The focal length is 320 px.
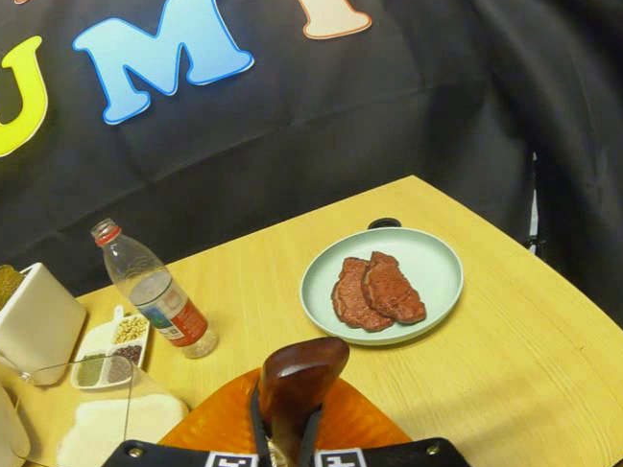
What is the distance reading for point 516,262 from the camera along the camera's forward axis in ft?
1.104

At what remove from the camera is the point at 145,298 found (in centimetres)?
29.7

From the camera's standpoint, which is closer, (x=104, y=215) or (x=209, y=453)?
(x=209, y=453)

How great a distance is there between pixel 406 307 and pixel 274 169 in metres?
0.446

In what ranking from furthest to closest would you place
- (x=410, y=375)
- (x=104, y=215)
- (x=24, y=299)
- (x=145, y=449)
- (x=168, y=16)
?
(x=104, y=215) > (x=168, y=16) > (x=24, y=299) > (x=410, y=375) > (x=145, y=449)

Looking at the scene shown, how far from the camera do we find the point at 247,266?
524 mm

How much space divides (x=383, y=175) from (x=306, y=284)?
0.407 meters

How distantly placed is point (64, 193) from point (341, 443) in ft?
2.500

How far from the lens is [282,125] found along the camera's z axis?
0.604 meters

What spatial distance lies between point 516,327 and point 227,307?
0.392 meters

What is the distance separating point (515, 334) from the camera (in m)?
0.257

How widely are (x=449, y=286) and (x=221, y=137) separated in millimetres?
520

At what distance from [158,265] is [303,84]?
495mm

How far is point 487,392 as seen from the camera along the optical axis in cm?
21.6

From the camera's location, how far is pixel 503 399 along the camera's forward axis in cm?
20.1

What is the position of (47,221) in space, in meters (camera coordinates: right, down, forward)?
(-0.638, -0.037, 0.551)

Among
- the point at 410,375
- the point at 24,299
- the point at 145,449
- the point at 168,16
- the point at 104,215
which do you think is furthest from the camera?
the point at 104,215

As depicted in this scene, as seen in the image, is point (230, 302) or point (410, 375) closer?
point (410, 375)

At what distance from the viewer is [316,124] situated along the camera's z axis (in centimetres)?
61.5

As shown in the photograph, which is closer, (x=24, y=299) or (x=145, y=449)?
(x=145, y=449)

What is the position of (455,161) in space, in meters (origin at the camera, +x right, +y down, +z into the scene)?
(0.357, -0.200, 0.686)

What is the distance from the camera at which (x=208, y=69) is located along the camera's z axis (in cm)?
52.4

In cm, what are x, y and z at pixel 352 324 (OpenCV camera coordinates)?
(4.7, 11.4, 32.8)
